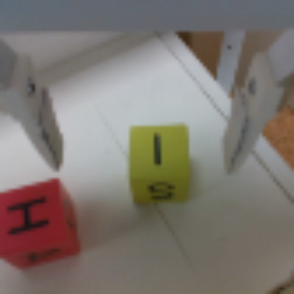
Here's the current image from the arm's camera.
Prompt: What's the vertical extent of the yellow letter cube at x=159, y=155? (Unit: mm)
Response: 36

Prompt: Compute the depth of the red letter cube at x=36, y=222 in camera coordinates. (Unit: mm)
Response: 186

